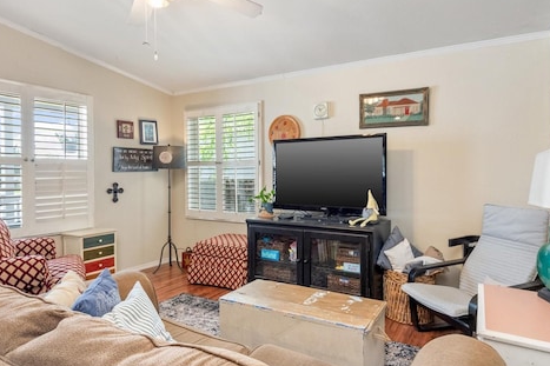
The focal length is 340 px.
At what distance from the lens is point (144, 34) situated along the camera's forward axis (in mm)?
3356

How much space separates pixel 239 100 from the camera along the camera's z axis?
4.31m

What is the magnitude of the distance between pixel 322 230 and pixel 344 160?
70 centimetres

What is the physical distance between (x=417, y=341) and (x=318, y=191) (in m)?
1.55

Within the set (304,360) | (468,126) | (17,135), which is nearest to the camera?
(304,360)

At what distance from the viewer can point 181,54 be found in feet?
12.1

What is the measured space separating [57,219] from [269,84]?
9.04 feet

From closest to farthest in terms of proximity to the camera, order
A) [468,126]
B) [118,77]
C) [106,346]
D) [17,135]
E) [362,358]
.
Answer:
[106,346]
[362,358]
[468,126]
[17,135]
[118,77]

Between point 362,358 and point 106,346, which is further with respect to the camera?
point 362,358

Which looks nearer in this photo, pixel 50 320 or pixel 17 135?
pixel 50 320

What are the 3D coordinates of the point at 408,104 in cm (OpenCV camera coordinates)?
(130, -77, 324)

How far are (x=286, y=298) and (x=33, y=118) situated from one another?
322 cm

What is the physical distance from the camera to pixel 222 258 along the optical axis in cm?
382

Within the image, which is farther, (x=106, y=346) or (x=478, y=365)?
(x=478, y=365)

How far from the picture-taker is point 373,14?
2607 millimetres

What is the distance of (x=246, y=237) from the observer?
394 cm

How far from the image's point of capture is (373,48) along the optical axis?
315 cm

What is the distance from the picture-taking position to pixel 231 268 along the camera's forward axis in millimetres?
3758

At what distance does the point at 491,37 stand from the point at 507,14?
345 millimetres

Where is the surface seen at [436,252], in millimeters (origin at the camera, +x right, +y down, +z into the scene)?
(1461, 627, 3012)

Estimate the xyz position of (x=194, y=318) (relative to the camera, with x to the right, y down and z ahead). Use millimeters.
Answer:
(-686, 1174, 3020)

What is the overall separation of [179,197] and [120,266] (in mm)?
1152

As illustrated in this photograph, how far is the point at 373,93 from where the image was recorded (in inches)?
134
